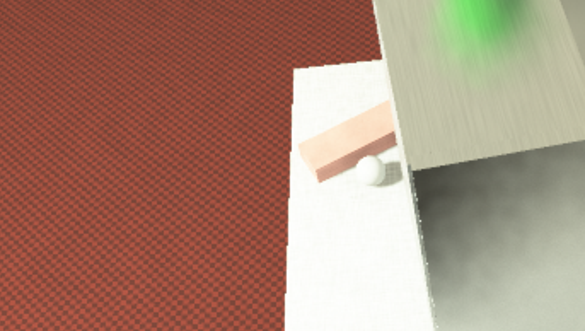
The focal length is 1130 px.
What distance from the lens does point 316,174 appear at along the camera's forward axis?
4.948 ft

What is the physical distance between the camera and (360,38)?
2.939 m

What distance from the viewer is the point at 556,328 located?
1.186m

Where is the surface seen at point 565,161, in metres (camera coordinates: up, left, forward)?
(0.004, -0.240, 0.981)

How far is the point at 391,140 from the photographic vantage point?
1530mm

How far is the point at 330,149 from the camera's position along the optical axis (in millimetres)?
1518

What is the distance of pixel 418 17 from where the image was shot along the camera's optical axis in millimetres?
1096

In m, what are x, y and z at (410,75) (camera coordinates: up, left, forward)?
(0.084, -0.110, 1.048)

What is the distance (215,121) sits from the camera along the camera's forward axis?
111.72 inches

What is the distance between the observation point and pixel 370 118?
1541 millimetres
